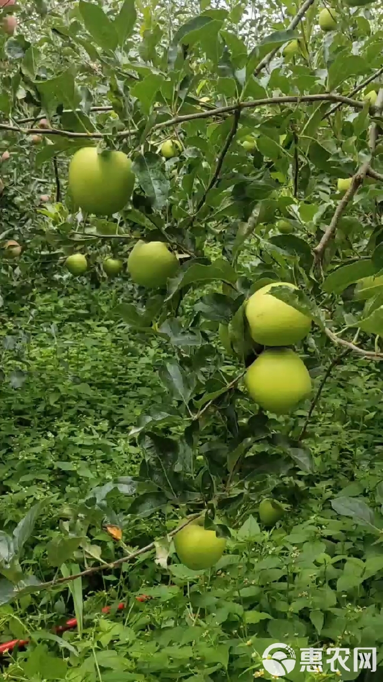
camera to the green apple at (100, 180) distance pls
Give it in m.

about 1.22 metres

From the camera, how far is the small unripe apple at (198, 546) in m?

about 1.32 metres

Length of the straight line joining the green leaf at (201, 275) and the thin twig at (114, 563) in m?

about 0.37 metres

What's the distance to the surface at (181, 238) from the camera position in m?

about 1.27 metres

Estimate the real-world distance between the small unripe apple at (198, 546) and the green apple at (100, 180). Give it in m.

about 0.47 metres

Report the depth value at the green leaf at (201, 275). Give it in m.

about 1.19 metres

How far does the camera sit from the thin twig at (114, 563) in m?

about 1.26 metres

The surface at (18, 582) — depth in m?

about 1.20 metres

